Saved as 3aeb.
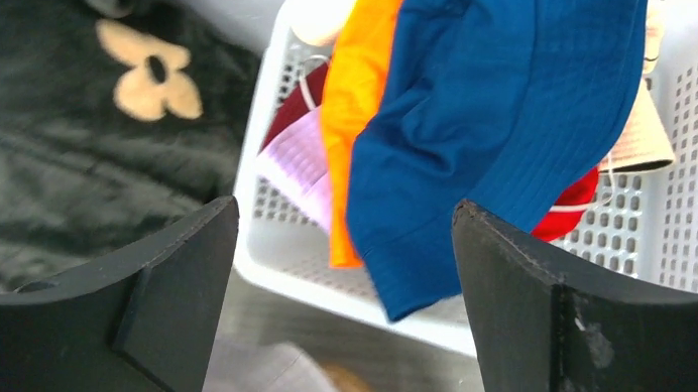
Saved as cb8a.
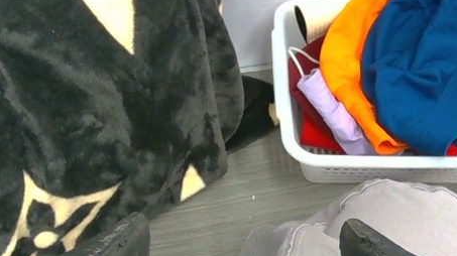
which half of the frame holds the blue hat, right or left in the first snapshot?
right
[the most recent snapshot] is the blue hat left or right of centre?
right
